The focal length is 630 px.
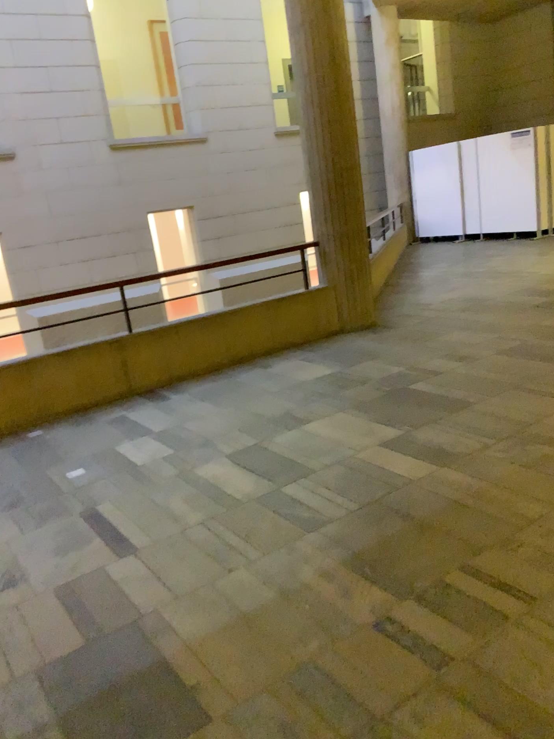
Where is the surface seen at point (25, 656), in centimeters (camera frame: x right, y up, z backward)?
(-86, -98, -217)

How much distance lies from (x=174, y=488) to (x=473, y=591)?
1.69 metres

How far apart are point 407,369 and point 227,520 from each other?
7.60ft

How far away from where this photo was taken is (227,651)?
205 cm

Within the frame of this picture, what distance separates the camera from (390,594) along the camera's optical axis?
2.21 meters

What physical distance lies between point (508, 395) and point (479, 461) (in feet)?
3.24

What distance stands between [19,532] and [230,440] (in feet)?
4.31

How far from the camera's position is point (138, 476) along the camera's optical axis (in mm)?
3547

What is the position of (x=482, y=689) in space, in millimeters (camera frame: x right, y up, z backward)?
(564, -881, -1756)

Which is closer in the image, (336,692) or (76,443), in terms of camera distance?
(336,692)

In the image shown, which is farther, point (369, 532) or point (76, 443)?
point (76, 443)

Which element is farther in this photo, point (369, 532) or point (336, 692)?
point (369, 532)

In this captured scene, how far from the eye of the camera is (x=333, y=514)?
2821mm

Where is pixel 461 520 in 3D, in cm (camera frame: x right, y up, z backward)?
(76, -62, -261)

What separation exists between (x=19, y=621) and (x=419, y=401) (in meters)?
2.63

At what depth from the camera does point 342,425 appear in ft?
12.6

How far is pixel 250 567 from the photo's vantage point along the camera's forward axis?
251 centimetres

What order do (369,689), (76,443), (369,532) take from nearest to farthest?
1. (369,689)
2. (369,532)
3. (76,443)

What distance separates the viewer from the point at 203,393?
4944mm

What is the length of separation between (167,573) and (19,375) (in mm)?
2771

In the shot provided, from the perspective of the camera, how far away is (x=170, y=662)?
6.67ft

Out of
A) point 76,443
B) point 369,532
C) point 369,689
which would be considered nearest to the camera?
point 369,689

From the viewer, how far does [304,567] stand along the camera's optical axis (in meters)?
2.45
